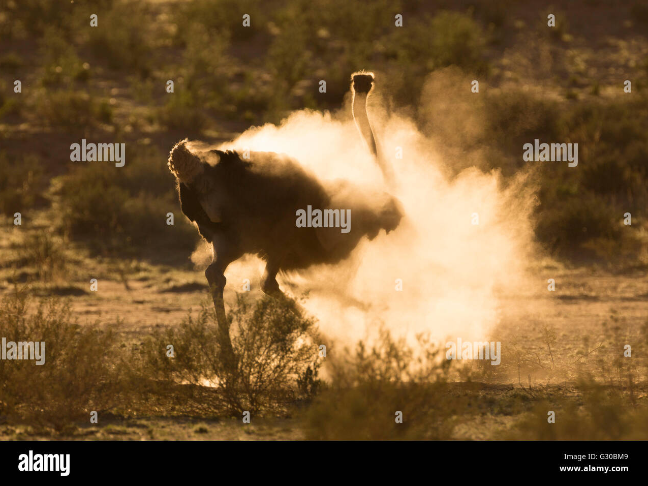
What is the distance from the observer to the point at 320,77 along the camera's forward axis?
26031 millimetres

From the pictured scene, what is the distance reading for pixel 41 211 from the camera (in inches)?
696

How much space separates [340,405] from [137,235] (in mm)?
11718

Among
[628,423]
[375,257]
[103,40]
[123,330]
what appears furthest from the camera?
[103,40]

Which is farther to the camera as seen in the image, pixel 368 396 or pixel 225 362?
pixel 225 362

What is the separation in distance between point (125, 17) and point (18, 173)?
14.0m

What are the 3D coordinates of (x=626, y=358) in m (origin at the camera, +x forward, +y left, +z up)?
(8.60, -3.02, -1.15)

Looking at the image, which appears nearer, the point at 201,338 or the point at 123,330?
the point at 201,338

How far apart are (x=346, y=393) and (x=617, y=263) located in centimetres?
1078

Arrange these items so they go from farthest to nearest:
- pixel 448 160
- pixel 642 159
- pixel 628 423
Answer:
pixel 642 159 > pixel 448 160 > pixel 628 423

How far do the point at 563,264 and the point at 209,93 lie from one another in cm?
1287

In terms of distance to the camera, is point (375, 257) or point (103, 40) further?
point (103, 40)

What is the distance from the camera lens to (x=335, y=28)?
3081 centimetres

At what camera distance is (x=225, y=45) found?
27544 millimetres

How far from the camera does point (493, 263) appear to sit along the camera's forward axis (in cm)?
970

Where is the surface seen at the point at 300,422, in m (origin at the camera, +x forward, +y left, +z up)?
(6.11, 0.17, -1.27)

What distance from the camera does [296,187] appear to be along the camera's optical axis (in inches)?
277

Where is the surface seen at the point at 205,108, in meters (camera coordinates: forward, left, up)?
(23.64, 3.25, 3.70)

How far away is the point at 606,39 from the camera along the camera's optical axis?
30.6 metres

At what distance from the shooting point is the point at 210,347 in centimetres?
669

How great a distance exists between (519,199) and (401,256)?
340 centimetres

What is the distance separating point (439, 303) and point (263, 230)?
271cm

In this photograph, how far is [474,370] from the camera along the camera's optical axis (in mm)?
8204
